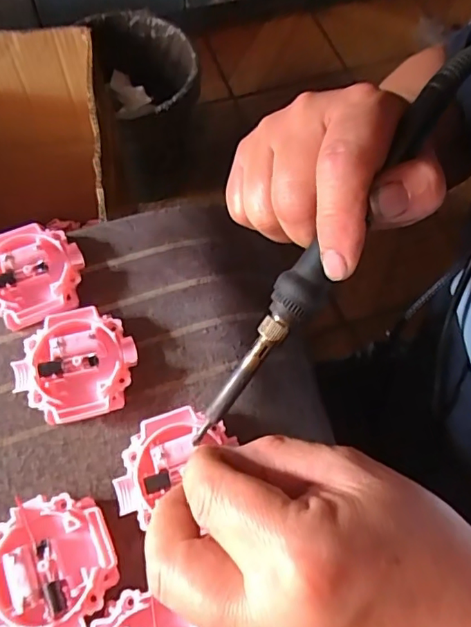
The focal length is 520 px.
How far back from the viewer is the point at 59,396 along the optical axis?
243 mm

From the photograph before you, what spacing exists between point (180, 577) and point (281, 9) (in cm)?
138.8

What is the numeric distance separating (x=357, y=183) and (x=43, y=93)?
0.59 m

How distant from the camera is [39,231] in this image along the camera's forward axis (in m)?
0.27

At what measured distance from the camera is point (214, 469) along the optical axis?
0.19m

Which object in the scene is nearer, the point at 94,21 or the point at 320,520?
the point at 320,520

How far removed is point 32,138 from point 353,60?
1.04 m

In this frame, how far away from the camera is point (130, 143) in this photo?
2.716 feet

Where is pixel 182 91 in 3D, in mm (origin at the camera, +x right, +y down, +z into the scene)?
(-87, -368, 828)

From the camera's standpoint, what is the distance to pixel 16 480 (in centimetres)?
24.0

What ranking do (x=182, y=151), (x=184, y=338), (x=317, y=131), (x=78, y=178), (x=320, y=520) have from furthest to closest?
(x=182, y=151) > (x=78, y=178) > (x=184, y=338) > (x=317, y=131) > (x=320, y=520)

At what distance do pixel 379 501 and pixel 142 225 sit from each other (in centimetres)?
18.7

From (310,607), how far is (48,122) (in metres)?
0.70

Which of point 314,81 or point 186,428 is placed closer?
point 186,428

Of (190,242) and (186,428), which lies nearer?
(186,428)

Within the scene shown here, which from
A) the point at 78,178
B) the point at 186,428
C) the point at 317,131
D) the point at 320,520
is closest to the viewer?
the point at 320,520

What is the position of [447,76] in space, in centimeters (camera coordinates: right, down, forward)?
(8.7, -9.8, 20.4)

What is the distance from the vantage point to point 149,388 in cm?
25.7

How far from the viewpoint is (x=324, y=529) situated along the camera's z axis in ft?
0.54

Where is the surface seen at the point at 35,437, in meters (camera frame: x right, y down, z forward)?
(-0.093, 0.057, 0.246)

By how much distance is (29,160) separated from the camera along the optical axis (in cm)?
76.1

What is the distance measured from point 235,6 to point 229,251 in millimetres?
1159

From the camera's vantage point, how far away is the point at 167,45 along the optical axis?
0.93 meters
